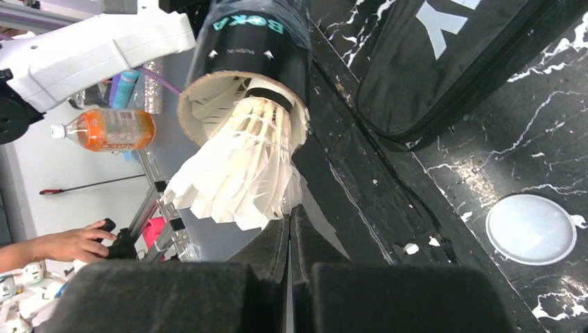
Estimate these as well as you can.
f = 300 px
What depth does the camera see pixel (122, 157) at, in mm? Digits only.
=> 2383
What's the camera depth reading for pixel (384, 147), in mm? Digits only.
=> 370
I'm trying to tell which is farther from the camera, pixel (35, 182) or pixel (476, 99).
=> pixel (35, 182)
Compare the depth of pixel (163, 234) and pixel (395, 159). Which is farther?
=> pixel (163, 234)
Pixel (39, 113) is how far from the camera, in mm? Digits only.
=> 333
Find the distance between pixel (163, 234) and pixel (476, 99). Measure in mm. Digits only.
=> 721
